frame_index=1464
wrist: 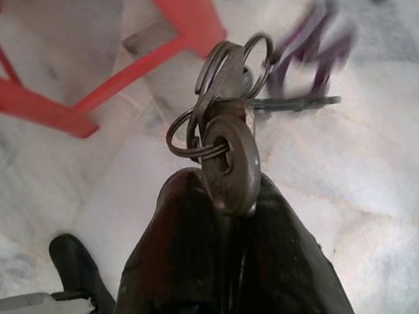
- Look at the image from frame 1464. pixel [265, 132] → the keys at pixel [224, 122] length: 58.6 cm
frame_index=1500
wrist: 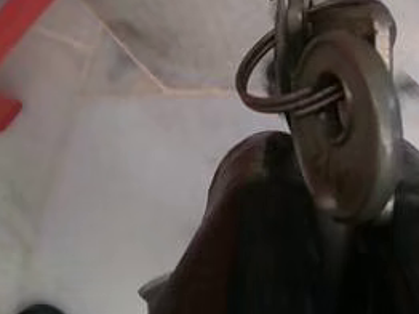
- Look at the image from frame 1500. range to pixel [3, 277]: 71.2 cm
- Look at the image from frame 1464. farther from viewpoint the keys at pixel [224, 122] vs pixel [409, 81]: Pixel [409, 81]
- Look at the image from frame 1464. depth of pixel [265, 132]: 64.7 cm
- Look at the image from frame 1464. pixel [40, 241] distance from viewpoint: 67.9 cm
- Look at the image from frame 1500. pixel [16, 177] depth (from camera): 69.4 cm
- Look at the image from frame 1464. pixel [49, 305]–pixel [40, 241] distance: 28.2 cm
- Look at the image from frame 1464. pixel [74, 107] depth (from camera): 52.3 cm
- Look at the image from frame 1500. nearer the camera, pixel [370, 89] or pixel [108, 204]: Pixel [370, 89]
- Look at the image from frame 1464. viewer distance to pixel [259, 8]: 63.5 cm
